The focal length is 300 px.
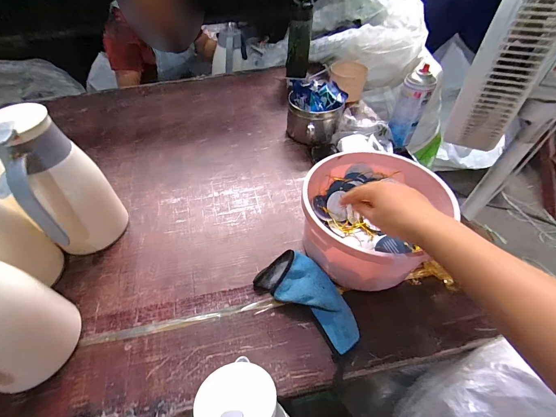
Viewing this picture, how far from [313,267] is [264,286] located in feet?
0.290

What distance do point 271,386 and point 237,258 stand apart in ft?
0.849

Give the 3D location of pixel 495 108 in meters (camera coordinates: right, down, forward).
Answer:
(0.380, -0.175, 0.570)

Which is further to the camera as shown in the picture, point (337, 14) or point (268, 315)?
point (337, 14)

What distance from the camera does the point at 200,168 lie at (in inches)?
27.92

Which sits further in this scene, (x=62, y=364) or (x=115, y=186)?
(x=115, y=186)

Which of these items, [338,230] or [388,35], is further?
[388,35]

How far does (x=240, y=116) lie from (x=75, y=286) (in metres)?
0.604

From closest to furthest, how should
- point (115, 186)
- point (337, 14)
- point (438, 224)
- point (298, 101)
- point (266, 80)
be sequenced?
point (438, 224)
point (115, 186)
point (298, 101)
point (266, 80)
point (337, 14)

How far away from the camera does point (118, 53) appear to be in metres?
1.080

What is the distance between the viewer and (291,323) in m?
0.464

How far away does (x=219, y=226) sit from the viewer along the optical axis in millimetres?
591

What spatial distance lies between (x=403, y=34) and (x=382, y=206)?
776 mm

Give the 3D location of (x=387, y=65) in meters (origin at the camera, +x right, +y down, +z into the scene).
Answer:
(0.338, -0.444, 0.989)

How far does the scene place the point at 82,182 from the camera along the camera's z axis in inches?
18.50

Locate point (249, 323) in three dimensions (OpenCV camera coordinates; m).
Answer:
(-0.047, 0.182, 0.458)

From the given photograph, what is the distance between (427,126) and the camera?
1.134m

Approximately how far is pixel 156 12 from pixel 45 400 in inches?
77.08

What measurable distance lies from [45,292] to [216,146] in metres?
0.498

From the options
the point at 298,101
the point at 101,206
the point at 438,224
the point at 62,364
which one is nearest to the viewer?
the point at 438,224

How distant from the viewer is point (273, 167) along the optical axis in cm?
70.9

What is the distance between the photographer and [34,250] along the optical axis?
0.463 metres

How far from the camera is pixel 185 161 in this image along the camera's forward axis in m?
0.725
